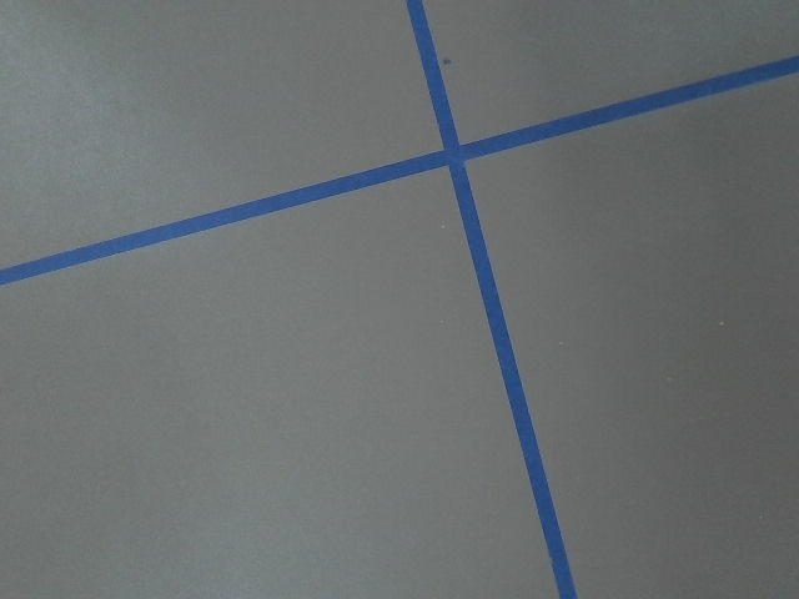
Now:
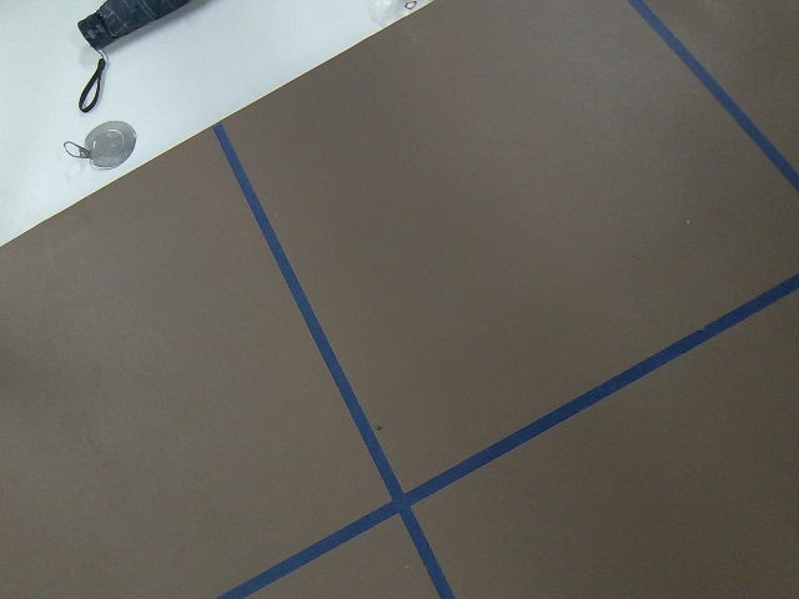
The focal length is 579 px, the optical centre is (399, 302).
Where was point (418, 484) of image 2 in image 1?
[480, 139]
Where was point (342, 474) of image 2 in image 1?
[389, 107]
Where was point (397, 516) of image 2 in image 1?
[445, 168]
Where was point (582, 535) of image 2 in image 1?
[656, 235]
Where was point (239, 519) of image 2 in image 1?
[251, 132]
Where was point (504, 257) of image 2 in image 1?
out of view
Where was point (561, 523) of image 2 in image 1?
[636, 217]
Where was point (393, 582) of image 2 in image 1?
[424, 239]
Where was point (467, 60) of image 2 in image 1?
out of view
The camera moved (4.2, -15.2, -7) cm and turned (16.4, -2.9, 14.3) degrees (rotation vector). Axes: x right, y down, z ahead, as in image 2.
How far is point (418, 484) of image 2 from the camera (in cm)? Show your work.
In image 1: (480, 139)
Lens distortion: small
With the camera's turn undone = (480, 139) rotated by (-16.4, 2.9, -14.3) degrees = (485, 289)
Disparity in y = 289 - 484 = -195 px
Pixels from centre = 289 - 302 = -13 px
Depth = (focal length × move down - pixels from centre × move ahead) / disparity = (579 × (-15.2) - (-13) × (-7)) / (-195) = (-8800.8 - 91) / (-195) = -8891.8 / (-195) = 45.6 cm
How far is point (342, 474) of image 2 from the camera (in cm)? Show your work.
In image 1: (389, 107)
Lens distortion: small
With the camera's turn undone = (389, 107) rotated by (-16.4, 2.9, -14.3) degrees = (393, 283)
Disparity in y = 283 - 474 = -191 px
Pixels from centre = 283 - 302 = -19 px
Depth = (focal length × move down - pixels from centre × move ahead) / disparity = (579 × (-15.2) - (-19) × (-7)) / (-191) = (-8800.8 - 133) / (-191) = -8933.8 / (-191) = 46.8 cm
